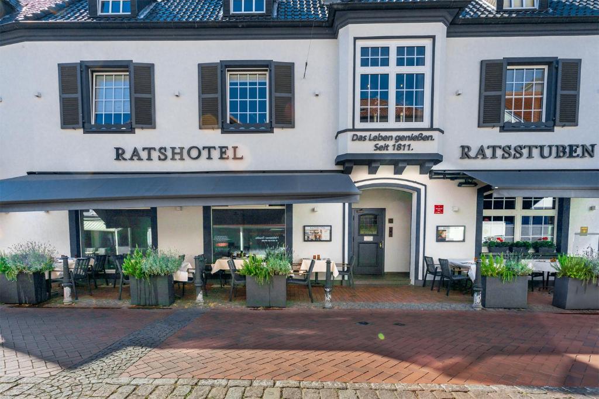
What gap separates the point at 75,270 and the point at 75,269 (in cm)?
6

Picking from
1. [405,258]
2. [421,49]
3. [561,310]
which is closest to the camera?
[561,310]

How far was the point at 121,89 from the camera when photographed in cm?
795

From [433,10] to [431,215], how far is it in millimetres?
5406

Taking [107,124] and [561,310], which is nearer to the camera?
[561,310]

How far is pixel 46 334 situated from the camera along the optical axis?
465 cm

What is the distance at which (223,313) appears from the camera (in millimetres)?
5691

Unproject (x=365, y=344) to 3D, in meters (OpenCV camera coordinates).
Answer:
(1.04, 2.29, 4.33)

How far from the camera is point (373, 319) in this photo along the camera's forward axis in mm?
5355

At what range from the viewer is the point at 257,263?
611cm

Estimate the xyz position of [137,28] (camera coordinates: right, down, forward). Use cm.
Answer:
(-449, -472, 759)

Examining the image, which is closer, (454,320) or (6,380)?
(6,380)

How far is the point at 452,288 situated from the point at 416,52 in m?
6.54

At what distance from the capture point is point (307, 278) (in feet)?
21.8

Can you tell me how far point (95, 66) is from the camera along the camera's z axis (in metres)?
7.68

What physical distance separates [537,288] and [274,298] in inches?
291

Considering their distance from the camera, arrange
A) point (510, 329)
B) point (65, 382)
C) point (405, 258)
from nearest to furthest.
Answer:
point (65, 382) < point (510, 329) < point (405, 258)

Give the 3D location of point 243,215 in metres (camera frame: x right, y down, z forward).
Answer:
(-1.67, 0.47, 8.23)

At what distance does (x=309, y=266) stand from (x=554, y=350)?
182 inches

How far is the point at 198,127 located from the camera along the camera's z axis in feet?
25.7

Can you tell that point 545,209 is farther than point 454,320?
Yes

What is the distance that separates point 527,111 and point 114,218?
12405 millimetres

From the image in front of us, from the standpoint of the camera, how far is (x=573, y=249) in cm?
815
